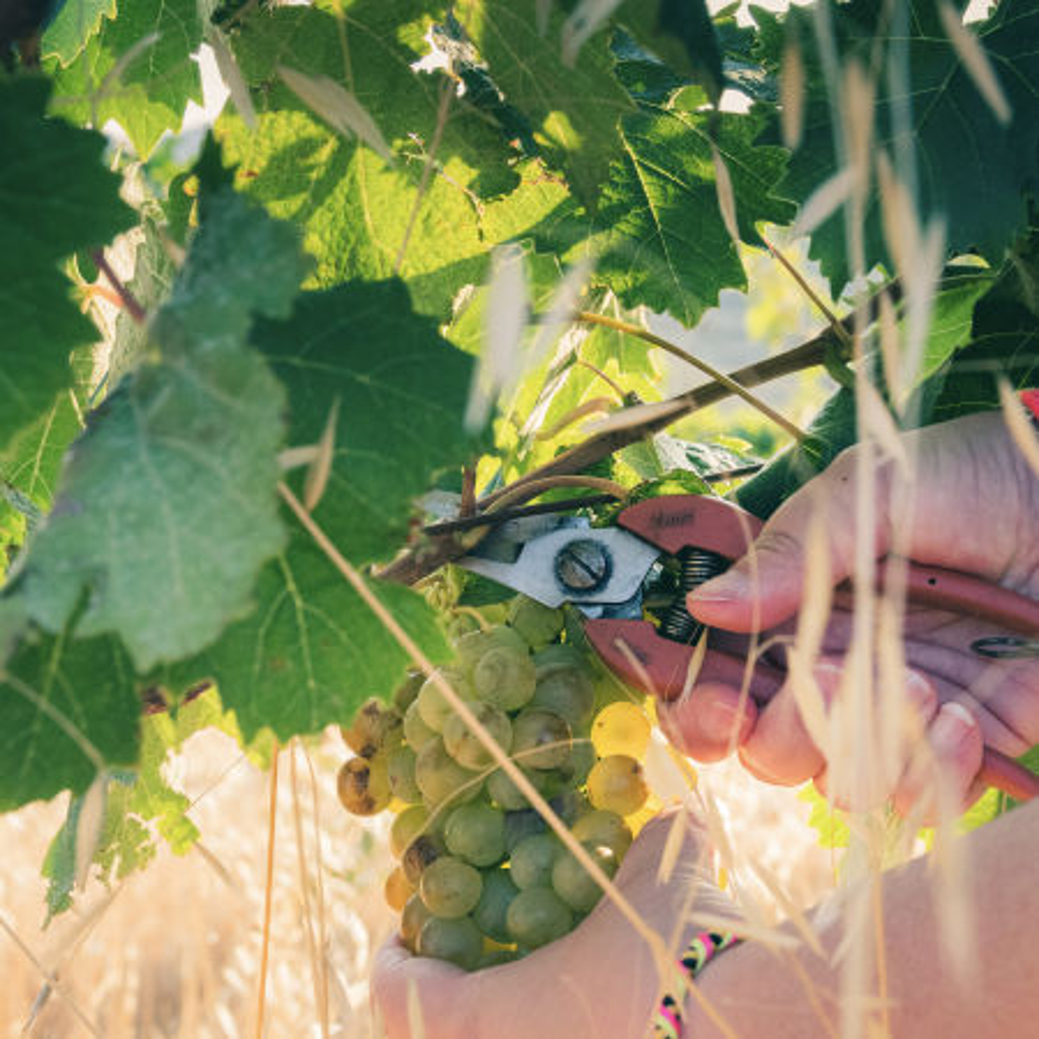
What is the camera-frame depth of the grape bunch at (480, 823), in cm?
43.4
